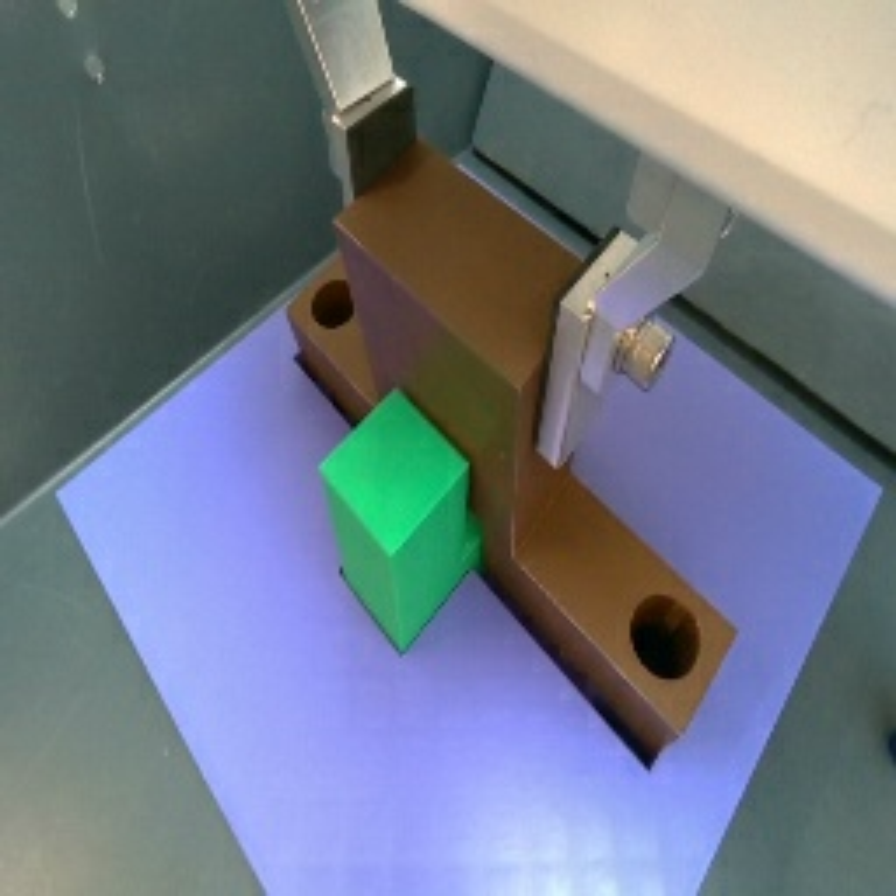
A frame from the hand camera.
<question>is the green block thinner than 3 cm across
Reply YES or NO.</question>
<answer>NO</answer>
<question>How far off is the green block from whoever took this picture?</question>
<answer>14.7 cm</answer>
